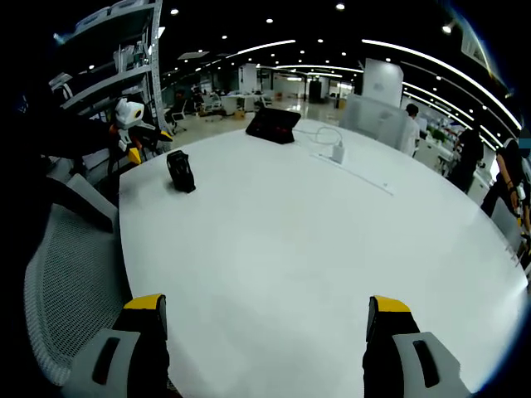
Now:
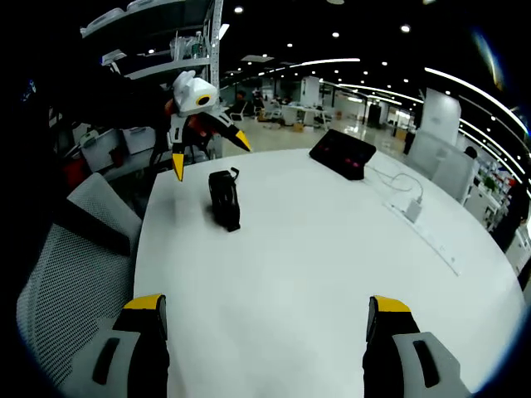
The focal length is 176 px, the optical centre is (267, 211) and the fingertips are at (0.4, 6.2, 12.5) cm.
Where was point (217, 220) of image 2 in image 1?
[177, 188]
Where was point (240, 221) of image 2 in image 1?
[195, 184]
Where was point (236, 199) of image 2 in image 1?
[189, 168]
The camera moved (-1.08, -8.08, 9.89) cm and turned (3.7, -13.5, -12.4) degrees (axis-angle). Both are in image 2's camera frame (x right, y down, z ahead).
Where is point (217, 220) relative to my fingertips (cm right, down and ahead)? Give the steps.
Same point in image 1: (177, 188)
Lens distortion: too large to triangulate
Depth ≈ 33.0 cm
Right of the camera ≈ -9.6 cm
Down from the camera ≈ 1.8 cm
From the fingertips = (right, down, depth) - fingertips = (-9.6, 1.8, 33.0) - (0.4, 6.2, 12.5) = (-10.0, -4.4, 20.5) cm
Between the fingers? no
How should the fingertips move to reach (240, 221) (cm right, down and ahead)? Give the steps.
Same point in image 1: (195, 184)
Lens distortion: too large to triangulate
Depth ≈ 33.0 cm
Right of the camera = (x - centre x) × depth / focal length = (240 - 267) × 33.0 / 176 = -5.1 cm
Down from the camera = (y - centre y) × depth / focal length = (221 - 211) × 33.0 / 176 = 1.9 cm
From the fingertips = (right, down, depth) - fingertips = (-5.1, 1.9, 33.0) - (0.4, 6.2, 12.5) = (-5.5, -4.3, 20.5) cm
Between the fingers? no
